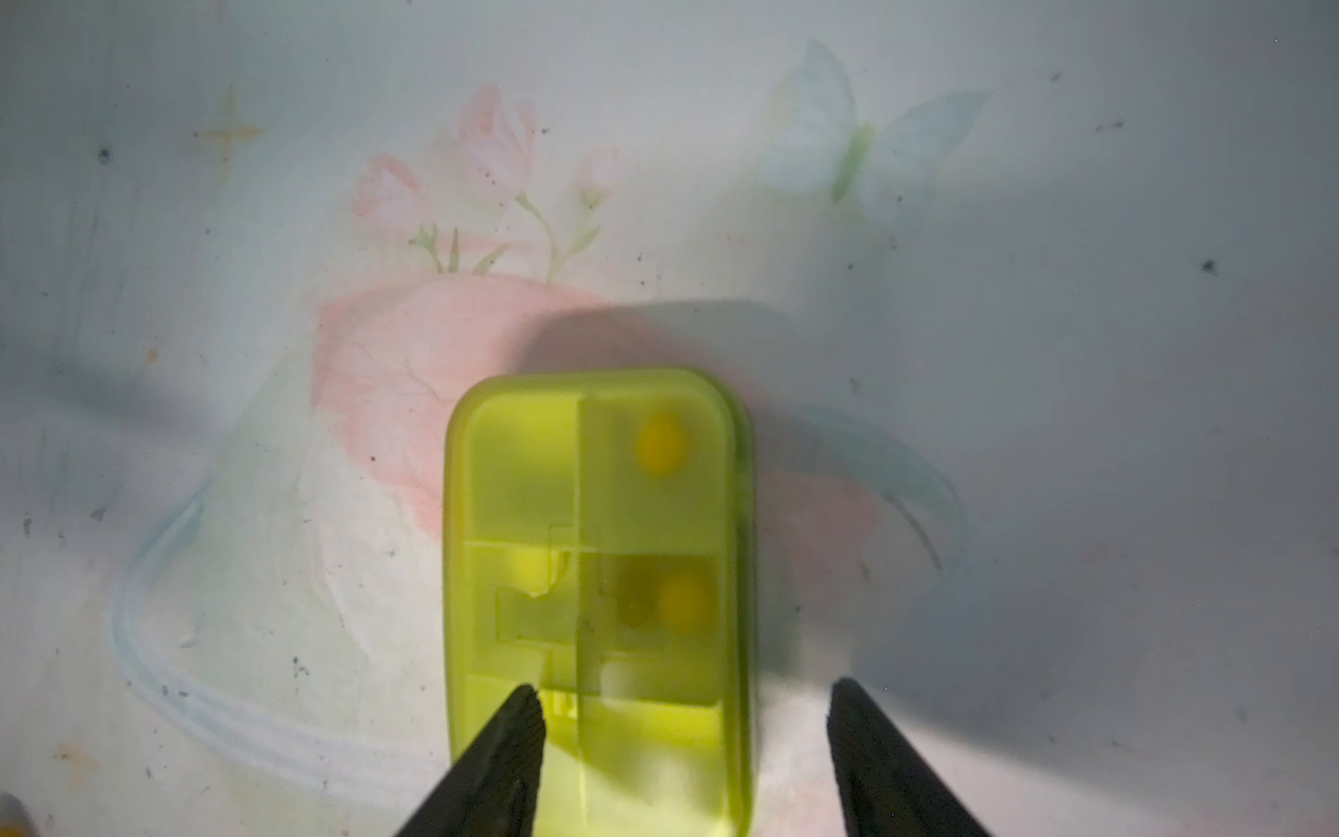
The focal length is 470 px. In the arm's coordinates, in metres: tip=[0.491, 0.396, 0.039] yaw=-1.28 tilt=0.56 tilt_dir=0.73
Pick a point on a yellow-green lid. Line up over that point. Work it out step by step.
Yellow-green lid: pixel (583, 605)
Where the gripper would land: (678, 699)
Error right in the image ~ -0.021 m
Error up in the image ~ 0.017 m
Image right, in the arm's axes = (cos(yaw), sin(yaw)) = (cos(-1.28), sin(-1.28)) = (0.287, -0.958)
Image up, in the arm's axes = (-sin(yaw), cos(yaw)) = (0.958, 0.287)
Move = error right * image right + error up * image up = -0.021 * (0.287, -0.958) + 0.017 * (0.958, 0.287) = (0.010, 0.025) m
New position = tip + move = (0.491, 0.396) + (0.010, 0.025) = (0.501, 0.421) m
Distance to move = sqrt(0.010**2 + 0.025**2) = 0.027 m
Lined up before the move (within 0.02 m)? 0.027 >= 0.02, so no
